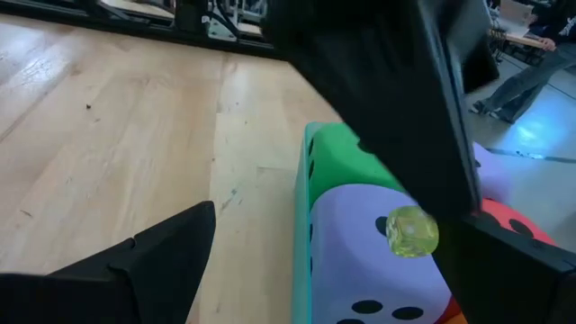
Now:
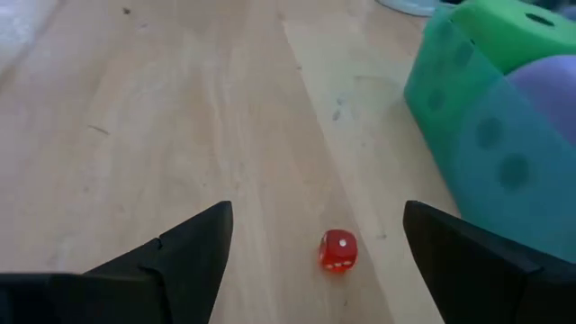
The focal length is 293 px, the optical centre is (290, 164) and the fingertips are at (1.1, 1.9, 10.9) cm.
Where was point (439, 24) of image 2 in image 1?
[309, 140]
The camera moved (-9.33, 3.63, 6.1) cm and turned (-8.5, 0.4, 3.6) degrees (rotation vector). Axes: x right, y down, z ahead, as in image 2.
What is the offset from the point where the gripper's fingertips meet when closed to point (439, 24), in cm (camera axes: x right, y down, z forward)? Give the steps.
In image 1: (309, 140)
Lens distortion: small
With the camera's turn undone = (309, 140) rotated by (8.5, -0.4, -3.6) degrees = (304, 94)
Parallax in x = 304 − 439 = -135 px
Pixels from centre = 304 − 290 = 14 px
Depth = (focal length × move right − pixels from centre × move ahead) ÷ parallax = (293 × (-9.33) − 14 × 6.1) ÷ (-135) = (-2733.69 − 85.4) ÷ (-135) = -2819.09 ÷ (-135) = 20.9 cm
Right of the camera ≈ 10.8 cm
Down from the camera ≈ -10.1 cm
From the fingertips = (right, down, depth) − fingertips = (10.8, -10.1, 20.9) − (1.1, 1.9, 10.9) = (9.7, -12.0, 10.0) cm
Between the fingers? no
